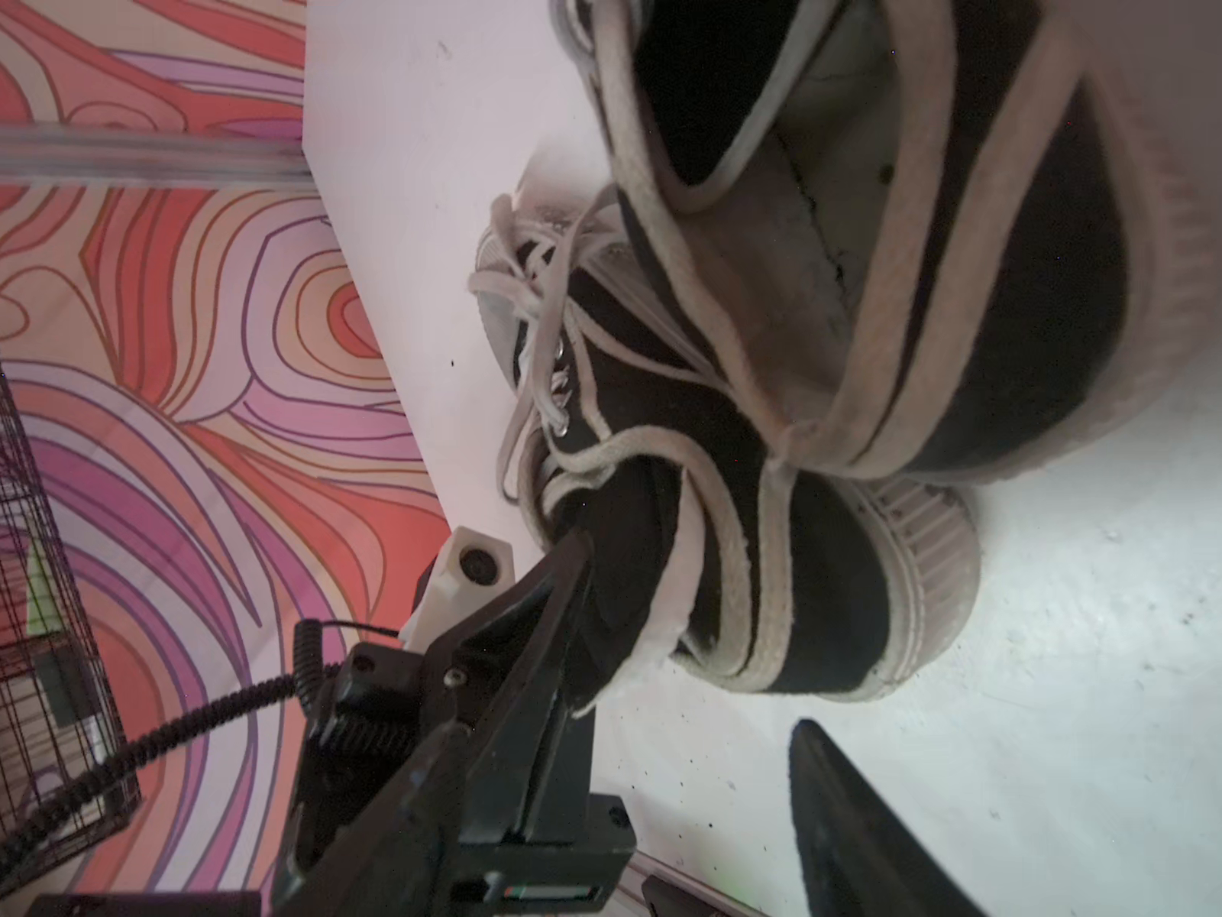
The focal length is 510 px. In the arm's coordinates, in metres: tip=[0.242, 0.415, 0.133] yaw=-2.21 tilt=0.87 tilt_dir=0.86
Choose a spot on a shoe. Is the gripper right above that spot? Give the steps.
Shoe: pixel (917, 224)
Where the gripper would land: (788, 630)
Error right in the image ≈ 0.012 m
Error up in the image ≈ 0.084 m
Image right, in the arm's axes = (cos(yaw), sin(yaw)) = (cos(-2.21), sin(-2.21)) = (-0.597, -0.803)
Image up, in the arm's axes = (-sin(yaw), cos(yaw)) = (0.803, -0.597)
Move = error right × image right + error up × image up = 0.012 × (-0.597, -0.803) + 0.084 × (0.803, -0.597) = (0.060, -0.060) m
Goal = tip + move = (0.242, 0.415) + (0.060, -0.060) = (0.302, 0.355) m
Distance to move = √(0.060² + (-0.060)²) = 0.085 m
Lined up (within 0.02 m)? 0.085 ≥ 0.02, so no
